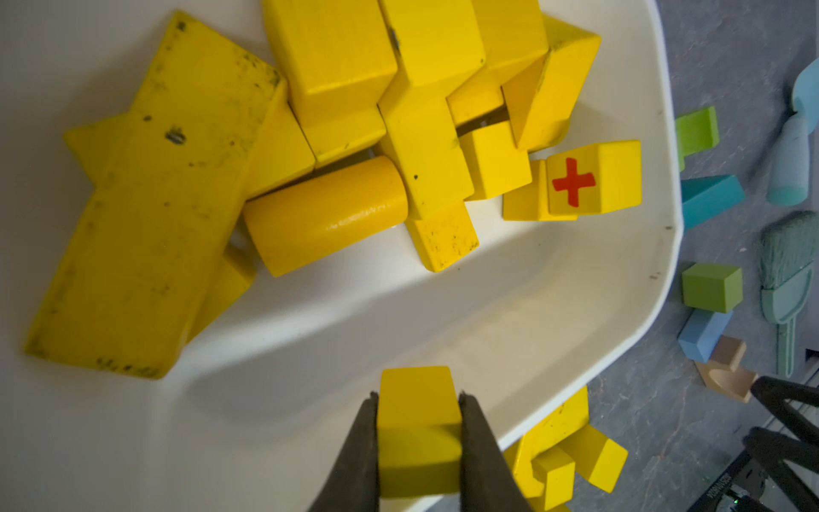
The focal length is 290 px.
Q1. Actual length of the long yellow block at (314,217), please. (Unit: cm)
A1. 6.0

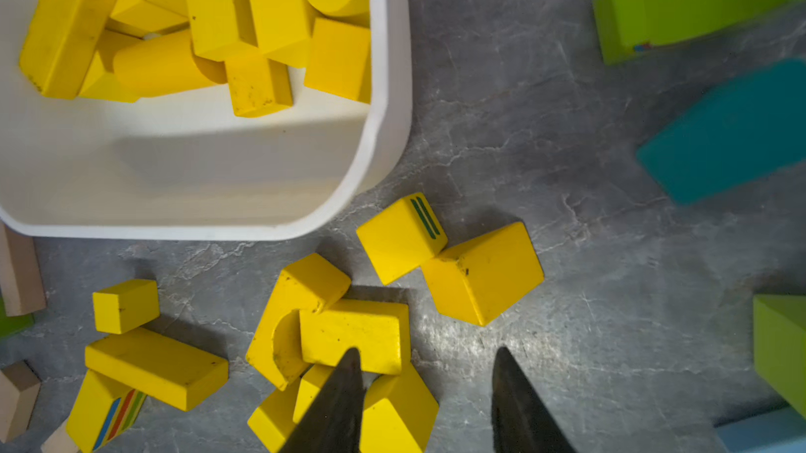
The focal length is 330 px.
Q2. Actual length of the bright yellow painted wooden block at (175,372), please. (Unit: cm)
A2. 9.1

